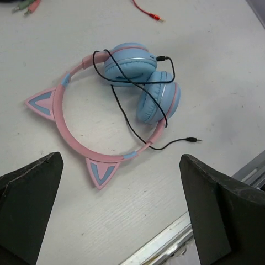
Left or right of the gripper: the headphones at column 67, row 133?
Left for the headphones at column 67, row 133.
lateral delta fingertips to the earcups at column 143, row 77
My estimate is 2.9 cm right.
Measured only along the gripper's pointing direction, how far away from the fingertips is the headphones at column 67, row 133?
12.8 cm ahead.
From the tips of the fingers, how far forward along the approach axis is the earcups at column 143, row 77?
Roughly 21.7 cm ahead of the tips.
